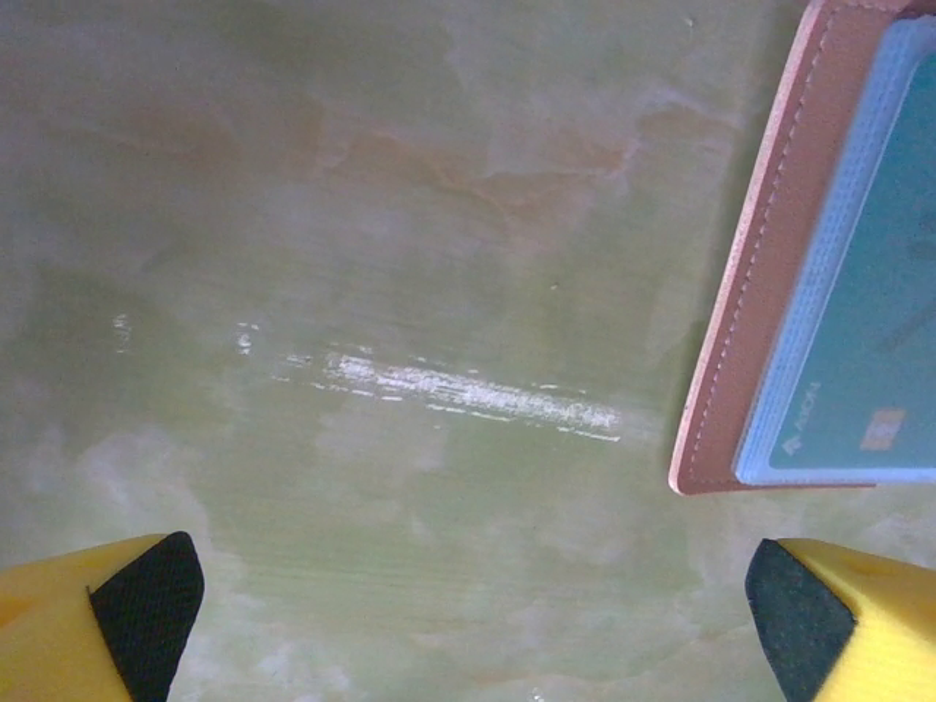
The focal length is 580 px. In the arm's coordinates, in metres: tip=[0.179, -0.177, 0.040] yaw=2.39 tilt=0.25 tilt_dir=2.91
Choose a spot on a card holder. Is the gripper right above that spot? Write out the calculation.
Card holder: at (761, 293)
Going straight down, the gripper lands at: (444, 434)
Gap right in the picture ≈ 0.066 m
Gap up in the picture ≈ 0.030 m
Picture right, in the arm's axes = (cos(yaw), sin(yaw)) = (cos(2.39), sin(2.39)) = (-0.731, 0.683)
Picture up, in the arm's axes = (-sin(yaw), cos(yaw)) = (-0.683, -0.731)
Move = gap right · picture right + gap up · picture up = 0.066 · (-0.731, 0.683) + 0.030 · (-0.683, -0.731) = (-0.069, 0.023) m
Target = tip + move = (0.179, -0.177) + (-0.069, 0.023) = (0.110, -0.154) m
Length of the move = √((-0.069)² + 0.023²) = 0.073 m
Lined up (within 0.02 m)? 0.073 ≥ 0.02, so no
